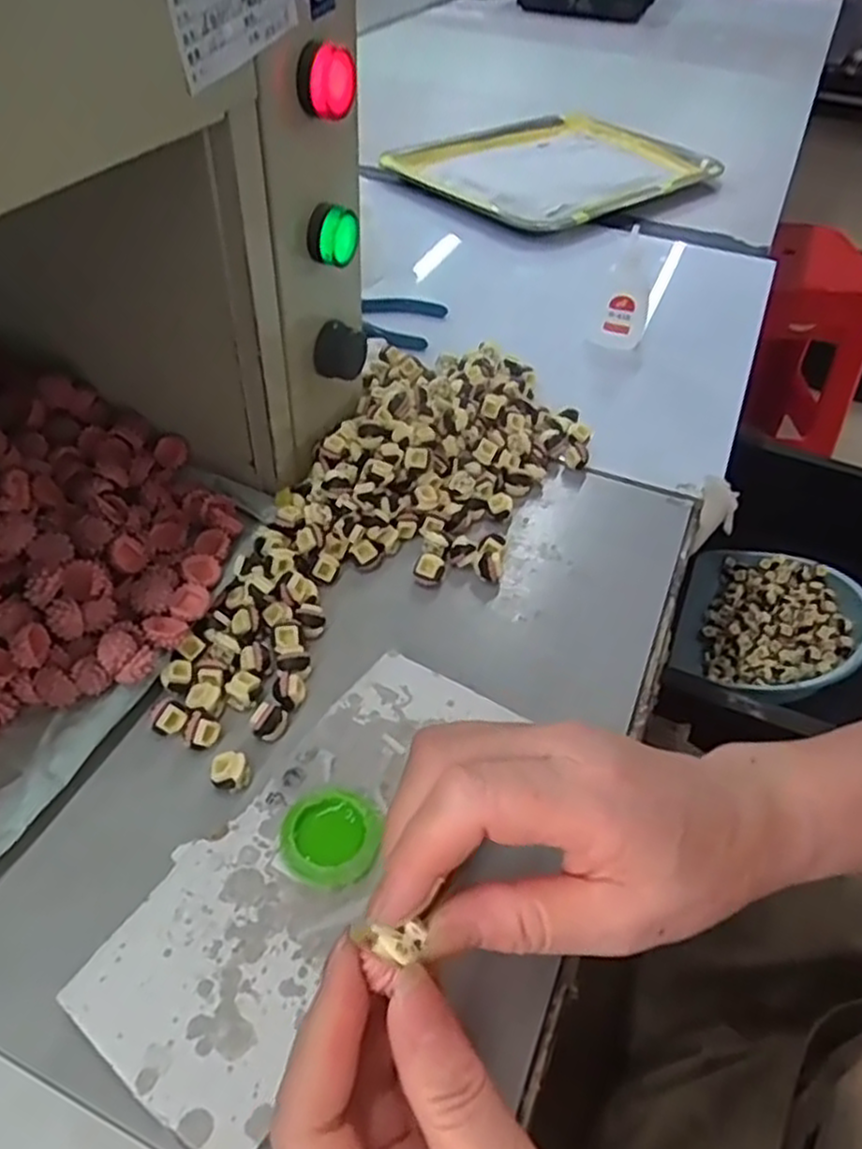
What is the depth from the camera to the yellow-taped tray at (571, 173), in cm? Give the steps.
Opposite edges: (380, 160), (722, 173)
Actual size across the line of sight ≈ 37.6 cm
Size in pixels = sqrt((722 - 380)^2 + (173 - 160)^2) = 342 px
Focal length ≈ 750 px
Depth = focal length * actual size / size in pixels = 750 * 37.6 / 342 = 82.5 cm
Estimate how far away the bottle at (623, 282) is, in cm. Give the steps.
Opposite edges: (639, 225), (600, 346)
Actual size across the line of sight ≈ 9.6 cm
Size in pixels = sqrt((639 - 600)^2 + (346 - 225)^2) = 127 px
Depth = focal length * actual size / size in pixels = 750 * 9.6 / 127 = 56.7 cm
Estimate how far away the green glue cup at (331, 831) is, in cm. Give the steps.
Opposite edges: (279, 837), (382, 837)
Actual size across the line of sight ≈ 4.0 cm
Size in pixels = 382 - 279 = 103 px
Depth = focal length * actual size / size in pixels = 750 * 4.0 / 103 = 29.1 cm
